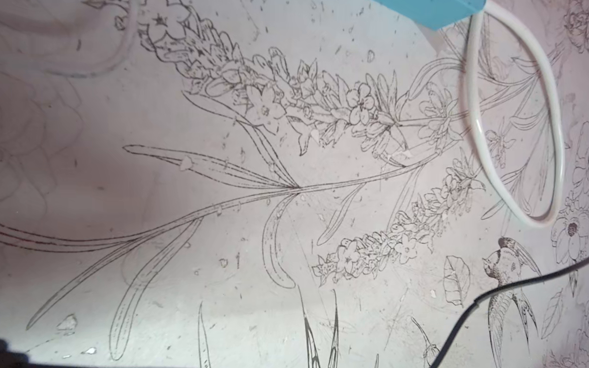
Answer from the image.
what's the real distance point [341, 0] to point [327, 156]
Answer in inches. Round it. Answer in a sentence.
The estimated distance from point [327, 156] to point [341, 0] is 3 in.
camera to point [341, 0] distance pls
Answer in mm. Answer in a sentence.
The estimated depth of point [341, 0] from the camera is 190 mm.
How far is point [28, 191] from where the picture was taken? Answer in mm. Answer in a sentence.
Relative to the camera, point [28, 191] sits at a depth of 128 mm.
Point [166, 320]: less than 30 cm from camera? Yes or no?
Yes.
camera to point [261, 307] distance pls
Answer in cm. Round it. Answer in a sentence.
In camera coordinates, point [261, 307] has a depth of 17 cm.
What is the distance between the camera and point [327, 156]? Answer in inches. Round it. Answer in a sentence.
From the viewpoint of this photo, point [327, 156] is 7 in away.
